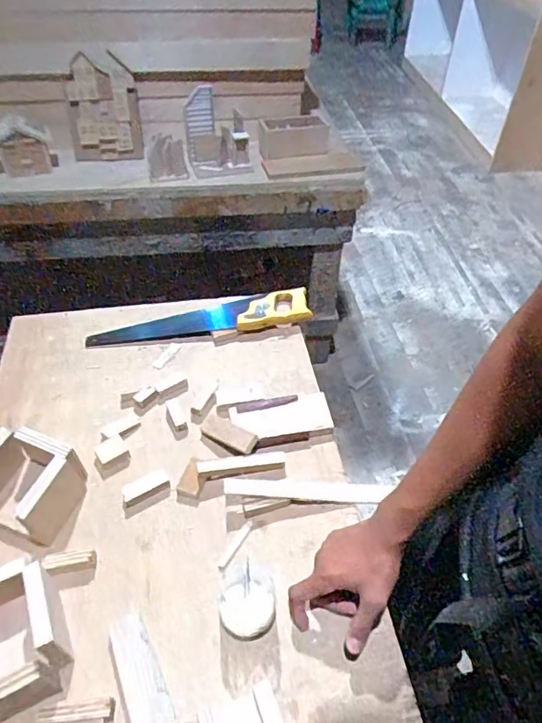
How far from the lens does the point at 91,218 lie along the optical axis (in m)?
1.28

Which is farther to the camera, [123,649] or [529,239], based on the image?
[529,239]

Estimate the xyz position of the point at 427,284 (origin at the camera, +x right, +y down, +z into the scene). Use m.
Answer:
(0.698, -0.344, 2.213)

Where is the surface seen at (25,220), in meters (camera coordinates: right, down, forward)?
(-0.625, -0.360, 1.269)

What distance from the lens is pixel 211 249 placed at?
1.45 metres

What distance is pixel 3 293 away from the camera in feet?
4.88

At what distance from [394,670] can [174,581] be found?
26.6 cm

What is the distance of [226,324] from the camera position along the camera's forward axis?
2.964 ft

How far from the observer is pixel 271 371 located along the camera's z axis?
83.7cm

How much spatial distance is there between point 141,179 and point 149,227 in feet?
0.39

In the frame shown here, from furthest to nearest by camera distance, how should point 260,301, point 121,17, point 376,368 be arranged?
1. point 376,368
2. point 121,17
3. point 260,301

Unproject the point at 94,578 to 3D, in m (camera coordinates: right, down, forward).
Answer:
(-0.213, 0.261, 0.601)

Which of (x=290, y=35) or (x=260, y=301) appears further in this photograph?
(x=290, y=35)

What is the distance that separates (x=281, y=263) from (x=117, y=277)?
500mm

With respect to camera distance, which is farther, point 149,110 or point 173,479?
point 149,110

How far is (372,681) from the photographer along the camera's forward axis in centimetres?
53.0

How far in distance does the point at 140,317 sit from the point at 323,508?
485mm

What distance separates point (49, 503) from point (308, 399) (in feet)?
1.27

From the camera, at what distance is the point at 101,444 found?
71.6 cm

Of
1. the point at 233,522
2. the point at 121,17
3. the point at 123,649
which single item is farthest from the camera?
the point at 121,17

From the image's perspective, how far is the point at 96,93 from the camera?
1243 millimetres

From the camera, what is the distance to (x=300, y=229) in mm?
1418

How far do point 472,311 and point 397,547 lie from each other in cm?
175.6
